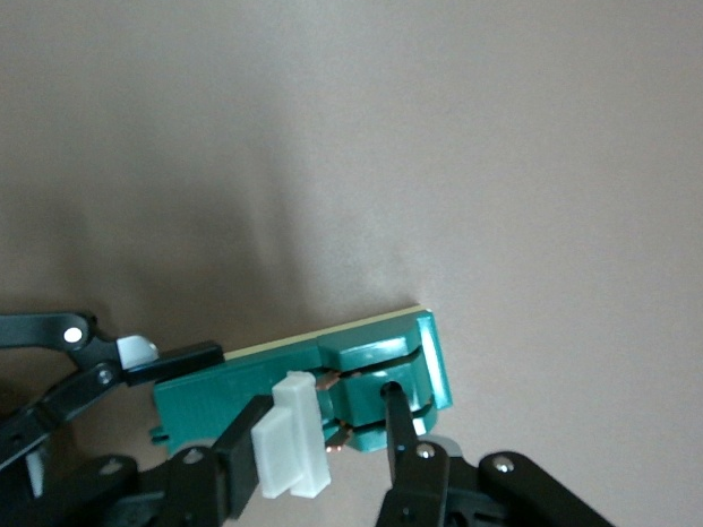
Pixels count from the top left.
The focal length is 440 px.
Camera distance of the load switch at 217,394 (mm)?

~173 mm

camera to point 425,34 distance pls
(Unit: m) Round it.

~0.21 m

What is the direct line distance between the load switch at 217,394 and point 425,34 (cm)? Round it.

~19 cm

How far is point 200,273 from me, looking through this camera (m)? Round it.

~0.20 m

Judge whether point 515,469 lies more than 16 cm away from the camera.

no

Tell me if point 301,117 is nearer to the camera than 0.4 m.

yes

